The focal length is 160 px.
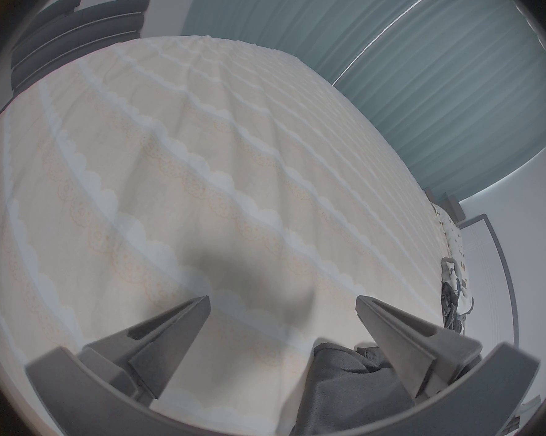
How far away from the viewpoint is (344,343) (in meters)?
0.126

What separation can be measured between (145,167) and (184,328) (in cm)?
12.0

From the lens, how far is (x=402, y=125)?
3.114 ft

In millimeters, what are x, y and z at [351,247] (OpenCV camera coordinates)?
(100, 38, 189)

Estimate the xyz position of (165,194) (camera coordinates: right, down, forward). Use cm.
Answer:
(-8.1, -1.8, 10.8)

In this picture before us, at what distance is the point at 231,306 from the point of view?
0.100m

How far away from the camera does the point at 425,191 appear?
120.2cm

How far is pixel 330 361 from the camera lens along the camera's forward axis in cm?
9.3

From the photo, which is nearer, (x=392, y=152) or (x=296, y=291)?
(x=296, y=291)

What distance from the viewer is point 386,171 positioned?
44.9cm

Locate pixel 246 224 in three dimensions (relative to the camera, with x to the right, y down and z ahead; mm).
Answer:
(-22, 6, 132)

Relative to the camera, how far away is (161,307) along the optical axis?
7.9 centimetres

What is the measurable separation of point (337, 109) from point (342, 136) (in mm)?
223

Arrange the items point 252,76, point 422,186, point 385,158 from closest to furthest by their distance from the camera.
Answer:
point 252,76, point 385,158, point 422,186

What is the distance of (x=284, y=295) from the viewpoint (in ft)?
0.398

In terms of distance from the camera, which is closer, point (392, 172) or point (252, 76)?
point (252, 76)

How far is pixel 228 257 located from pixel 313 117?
1.117 ft

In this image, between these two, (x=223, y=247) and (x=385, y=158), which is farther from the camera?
(x=385, y=158)

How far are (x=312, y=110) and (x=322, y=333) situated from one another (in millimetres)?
421

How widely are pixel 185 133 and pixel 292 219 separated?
0.138m

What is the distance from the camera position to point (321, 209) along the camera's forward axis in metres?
0.189

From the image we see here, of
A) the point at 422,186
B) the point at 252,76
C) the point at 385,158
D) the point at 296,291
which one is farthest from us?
the point at 422,186

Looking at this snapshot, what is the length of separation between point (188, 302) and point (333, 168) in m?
0.262
